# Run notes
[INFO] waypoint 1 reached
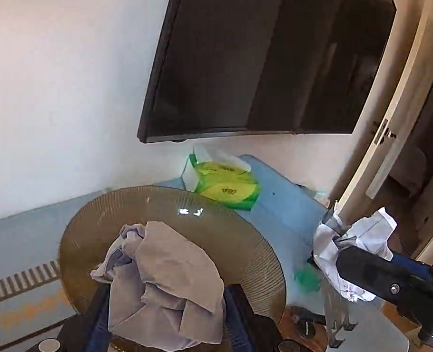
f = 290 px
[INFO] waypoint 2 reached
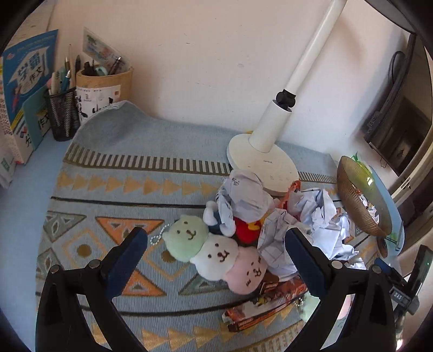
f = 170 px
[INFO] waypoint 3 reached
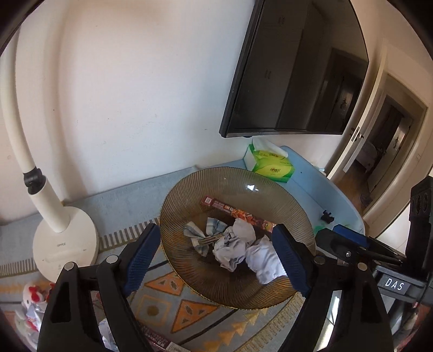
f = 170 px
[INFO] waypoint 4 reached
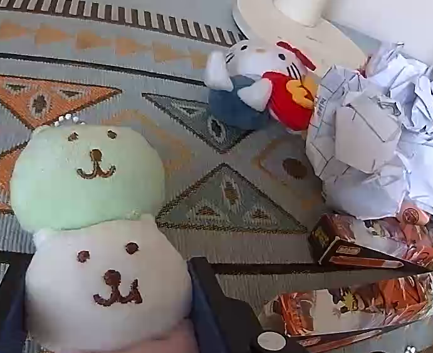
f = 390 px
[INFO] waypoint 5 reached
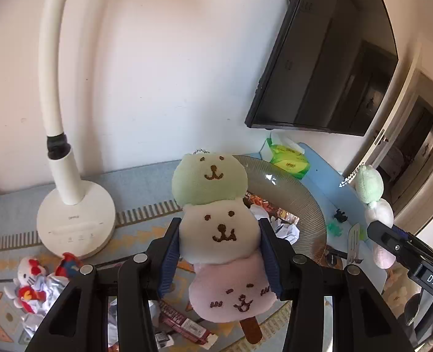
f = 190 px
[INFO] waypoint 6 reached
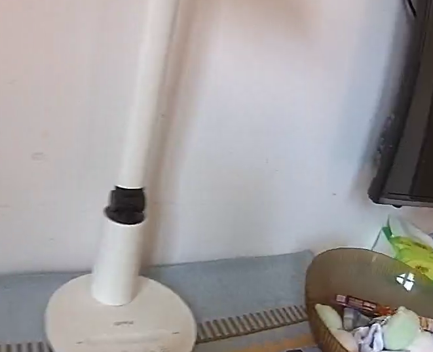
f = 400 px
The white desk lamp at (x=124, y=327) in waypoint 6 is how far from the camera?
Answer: 376mm
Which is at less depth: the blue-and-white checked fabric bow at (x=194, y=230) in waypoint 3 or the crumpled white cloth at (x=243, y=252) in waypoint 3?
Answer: The crumpled white cloth
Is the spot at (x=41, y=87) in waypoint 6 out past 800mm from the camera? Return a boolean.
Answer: False
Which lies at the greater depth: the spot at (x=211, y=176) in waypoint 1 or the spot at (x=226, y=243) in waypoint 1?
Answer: The spot at (x=211, y=176) in waypoint 1
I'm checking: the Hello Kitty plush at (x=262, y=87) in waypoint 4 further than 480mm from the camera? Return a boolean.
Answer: False
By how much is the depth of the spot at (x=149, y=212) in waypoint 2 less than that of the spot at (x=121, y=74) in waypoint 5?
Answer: 52mm
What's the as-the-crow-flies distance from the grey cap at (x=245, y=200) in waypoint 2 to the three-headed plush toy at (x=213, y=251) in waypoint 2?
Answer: 58mm
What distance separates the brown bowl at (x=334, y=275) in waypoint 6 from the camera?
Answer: 523mm
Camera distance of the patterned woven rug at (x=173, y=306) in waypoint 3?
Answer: 191mm
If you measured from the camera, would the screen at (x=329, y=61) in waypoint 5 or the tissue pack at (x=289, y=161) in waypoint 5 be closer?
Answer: The screen
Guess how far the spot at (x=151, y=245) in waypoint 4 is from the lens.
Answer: 106mm
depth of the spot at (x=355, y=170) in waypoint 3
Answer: 2930mm
